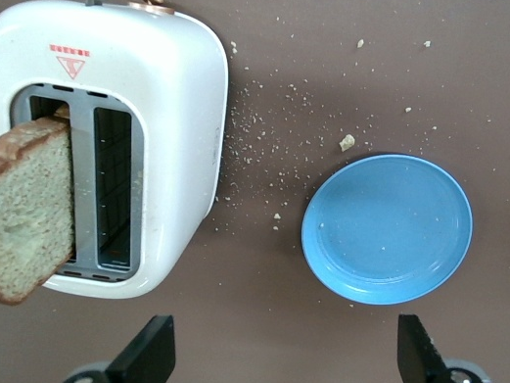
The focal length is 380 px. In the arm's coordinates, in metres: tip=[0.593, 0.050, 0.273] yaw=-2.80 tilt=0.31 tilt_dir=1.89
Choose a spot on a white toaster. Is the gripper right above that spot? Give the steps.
White toaster: pixel (142, 69)
Spot straight below the gripper: (303, 138)
Error right in the picture ~ -0.095 m
Error up in the picture ~ 0.095 m
Picture right, in the arm's axes = (cos(yaw), sin(yaw)) = (cos(-2.80), sin(-2.80)) = (-0.942, -0.335)
Picture up, in the arm's axes = (-sin(yaw), cos(yaw)) = (0.335, -0.942)
Move = error right * picture right + error up * picture up = -0.095 * (-0.942, -0.335) + 0.095 * (0.335, -0.942) = (0.121, -0.058) m
Target = tip + move = (0.593, 0.050) + (0.121, -0.058) = (0.714, -0.008) m
Length of the move = sqrt(0.121**2 + (-0.058)**2) = 0.134 m
Lined up (within 0.02 m)? 0.134 >= 0.02, so no
